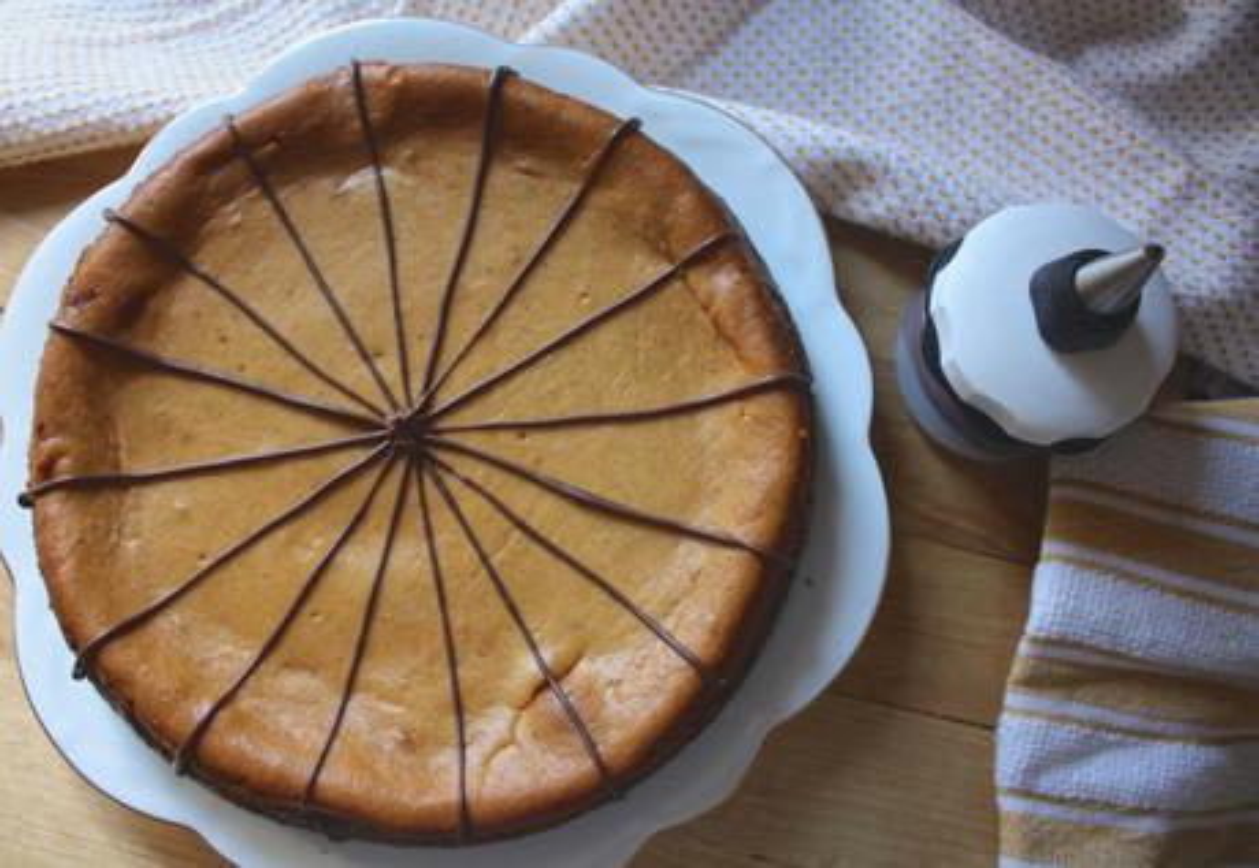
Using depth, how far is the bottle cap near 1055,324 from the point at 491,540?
16.6 cm

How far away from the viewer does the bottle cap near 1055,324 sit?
53.8 cm

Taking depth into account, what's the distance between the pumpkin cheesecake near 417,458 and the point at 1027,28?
24.1 cm

